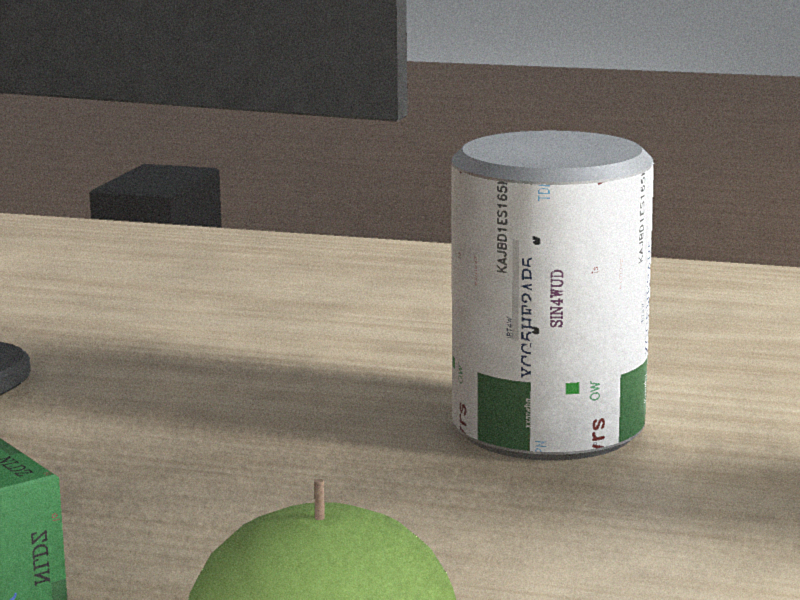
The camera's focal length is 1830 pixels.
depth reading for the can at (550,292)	65.3 cm.
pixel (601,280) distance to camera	65.5 cm.
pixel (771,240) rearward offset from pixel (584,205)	265.5 cm.
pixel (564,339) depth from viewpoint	65.8 cm.
